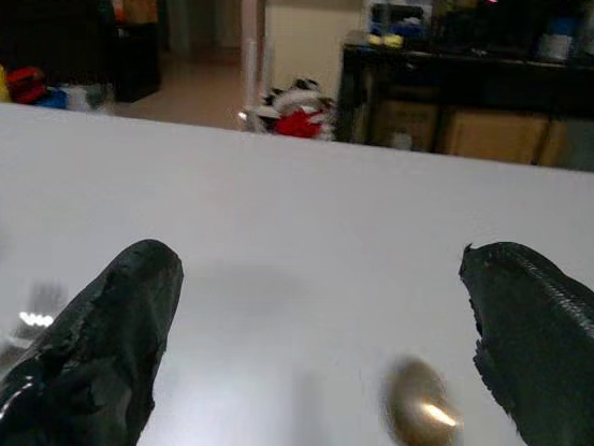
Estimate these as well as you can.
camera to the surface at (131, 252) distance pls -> Around 89 millimeters.
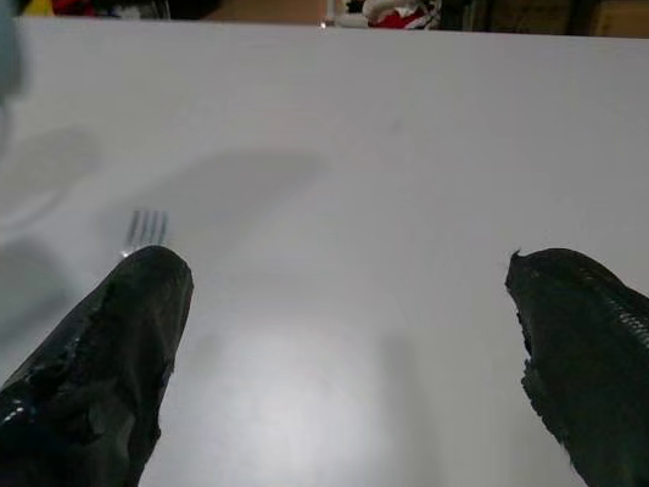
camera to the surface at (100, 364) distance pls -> Around 66 millimeters.
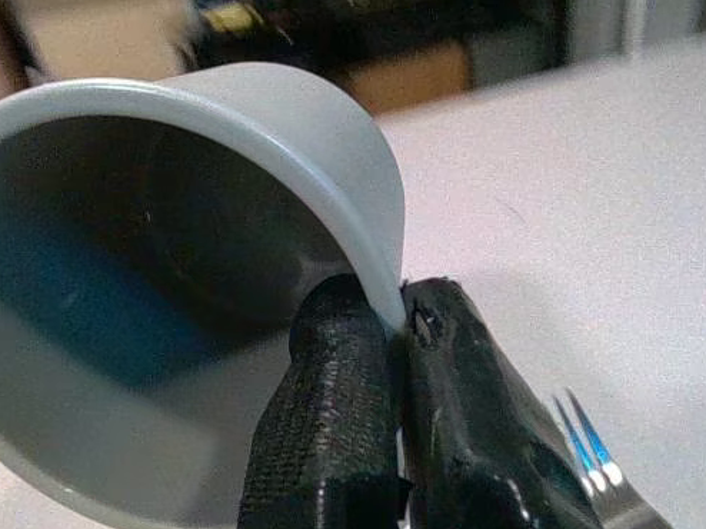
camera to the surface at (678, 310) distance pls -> Around 297 millimeters.
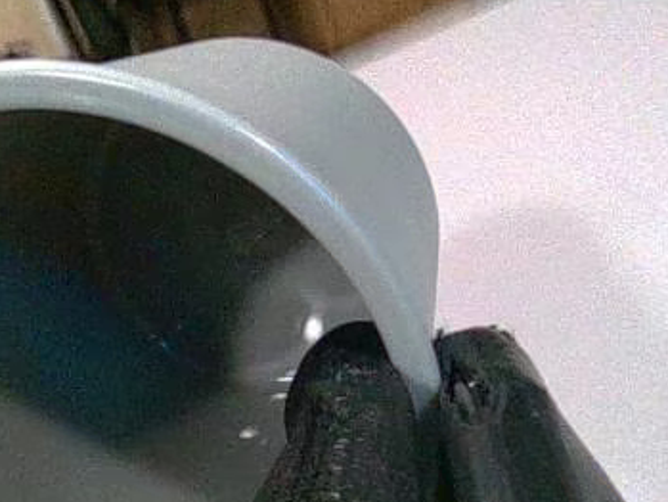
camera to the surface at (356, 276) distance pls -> Around 78 millimeters.
